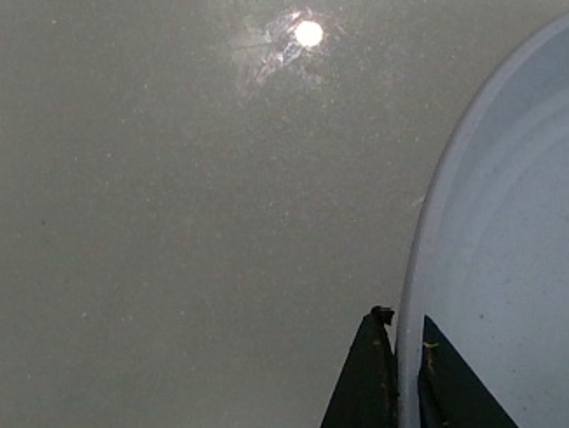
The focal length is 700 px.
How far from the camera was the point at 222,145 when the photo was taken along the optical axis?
0.671 ft

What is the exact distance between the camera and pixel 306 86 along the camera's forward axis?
0.687ft

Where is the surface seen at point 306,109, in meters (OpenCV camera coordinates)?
(0.007, -0.032, 0.207)

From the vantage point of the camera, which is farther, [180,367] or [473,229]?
[180,367]

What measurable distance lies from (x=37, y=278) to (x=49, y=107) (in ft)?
0.17

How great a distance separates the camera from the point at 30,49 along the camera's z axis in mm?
211

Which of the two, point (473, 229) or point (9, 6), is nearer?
point (473, 229)

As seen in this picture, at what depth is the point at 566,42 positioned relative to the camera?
124mm

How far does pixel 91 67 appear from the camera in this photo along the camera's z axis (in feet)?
0.69

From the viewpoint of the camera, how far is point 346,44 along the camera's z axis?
21.3cm

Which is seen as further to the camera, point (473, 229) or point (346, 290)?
point (346, 290)

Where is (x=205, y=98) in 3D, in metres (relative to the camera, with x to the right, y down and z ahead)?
(-0.024, -0.035, 0.208)

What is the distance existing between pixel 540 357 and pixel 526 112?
0.152 feet

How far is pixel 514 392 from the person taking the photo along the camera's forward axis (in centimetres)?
12.4

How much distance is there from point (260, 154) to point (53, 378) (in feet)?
0.27

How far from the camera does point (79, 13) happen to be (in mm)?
214

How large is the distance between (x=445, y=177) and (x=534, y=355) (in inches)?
1.85

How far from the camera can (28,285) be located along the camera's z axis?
0.20m

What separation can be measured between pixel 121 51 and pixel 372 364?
155 millimetres

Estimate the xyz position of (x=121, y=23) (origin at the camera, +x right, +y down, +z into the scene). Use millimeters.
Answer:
(-50, -59, 213)

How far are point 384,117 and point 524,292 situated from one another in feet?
0.29
